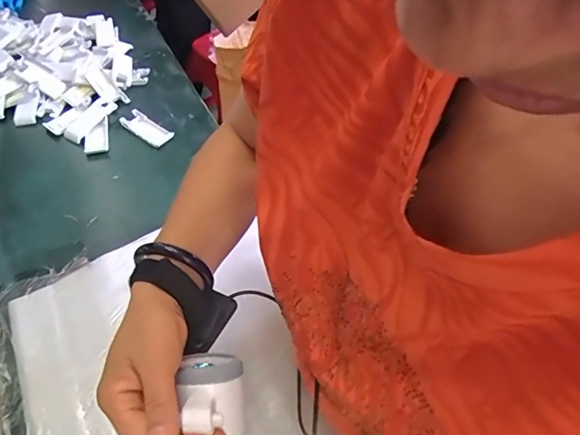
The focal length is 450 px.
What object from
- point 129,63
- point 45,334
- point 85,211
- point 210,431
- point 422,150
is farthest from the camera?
point 129,63

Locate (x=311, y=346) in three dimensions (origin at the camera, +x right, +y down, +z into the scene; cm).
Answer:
(1.2, 8.8, 32.0)

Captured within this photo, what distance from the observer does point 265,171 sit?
30.4cm

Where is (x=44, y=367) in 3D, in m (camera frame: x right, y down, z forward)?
(-0.283, 0.175, 0.483)

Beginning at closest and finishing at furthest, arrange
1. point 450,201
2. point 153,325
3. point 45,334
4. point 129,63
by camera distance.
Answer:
point 450,201
point 153,325
point 45,334
point 129,63

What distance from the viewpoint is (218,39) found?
3.957 ft

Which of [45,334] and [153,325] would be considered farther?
[45,334]

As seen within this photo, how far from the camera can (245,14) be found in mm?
1083

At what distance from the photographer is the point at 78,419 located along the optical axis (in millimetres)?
457

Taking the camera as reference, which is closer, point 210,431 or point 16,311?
point 210,431

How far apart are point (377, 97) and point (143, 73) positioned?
0.743 meters

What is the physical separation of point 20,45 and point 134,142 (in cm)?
37.4

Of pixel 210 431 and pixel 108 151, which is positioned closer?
pixel 210 431

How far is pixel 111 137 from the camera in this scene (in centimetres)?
75.3

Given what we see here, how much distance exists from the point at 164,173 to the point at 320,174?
1.580ft

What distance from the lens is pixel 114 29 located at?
3.108 ft

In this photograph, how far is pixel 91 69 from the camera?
0.829m

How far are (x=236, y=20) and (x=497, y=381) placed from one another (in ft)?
3.380

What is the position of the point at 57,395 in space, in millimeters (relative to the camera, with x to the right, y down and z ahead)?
(-258, 200, 467)

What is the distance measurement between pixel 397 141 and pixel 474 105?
0.036 m

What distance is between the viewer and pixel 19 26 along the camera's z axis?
2.985 ft

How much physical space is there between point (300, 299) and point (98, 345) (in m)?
0.315

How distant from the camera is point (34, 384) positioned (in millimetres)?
472
